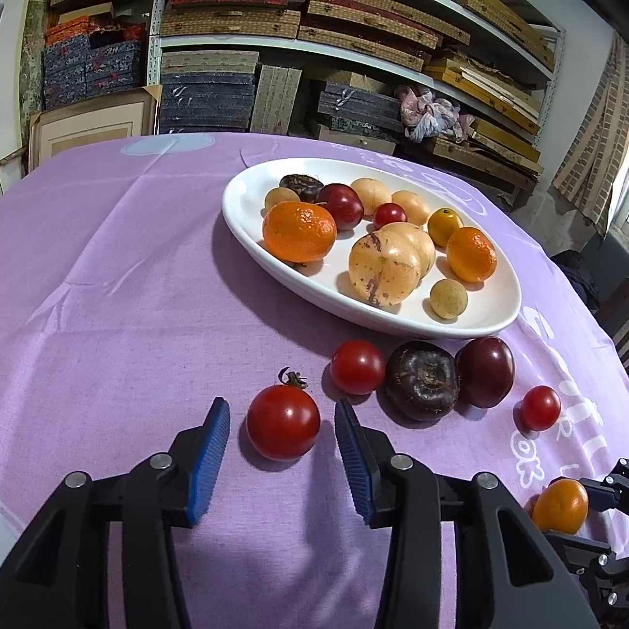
Left/right direction to push the dark red plum at (486, 369) to the purple cloth at (89, 290): left.
To place the dark red plum at (486, 369) at the white oval plate at (380, 312), the robot would have to move it horizontally to the left in the image.
Relative to the dark brown fruit at (422, 380), the purple cloth at (89, 290) is, in the camera's directions, 199 millimetres to the left, 51 millimetres up and 33 millimetres forward.
In the camera's frame, moving the dark red plum at (486, 369) to where the stemmed red tomato at (282, 421) is takes 107 millimetres to the left, 13 millimetres down and 22 millimetres back.
In image terms, the vertical direction the white oval plate at (380, 312) must move to reach the stemmed red tomato at (282, 421) is down.
